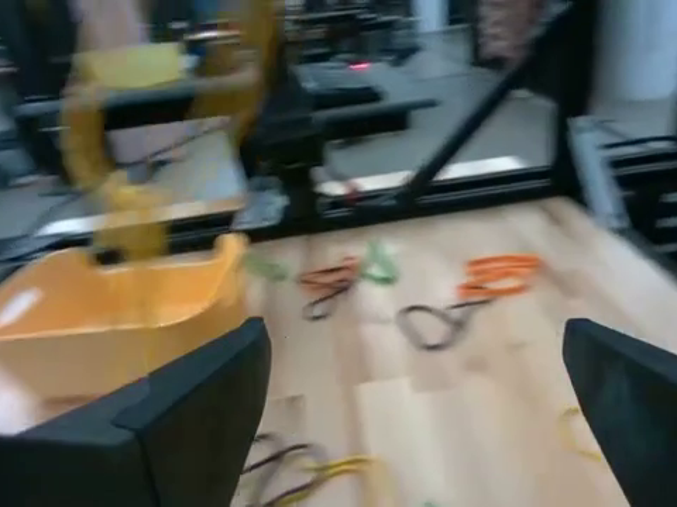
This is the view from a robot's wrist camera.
Q: In its own camera frame, must the tool tip rise or drop to point straight at the yellow basket at (95, 342)?
A: Down
Q: State the lateral offset of the yellow basket at (95, 342) with respect to the gripper tips. Report lengths in m. No need to be exact.
A: 0.22 m to the left
Q: The yellow basket at (95, 342): still ahead of the fingertips after they advance 0.4 m in the direction they face? Return a boolean.
A: False
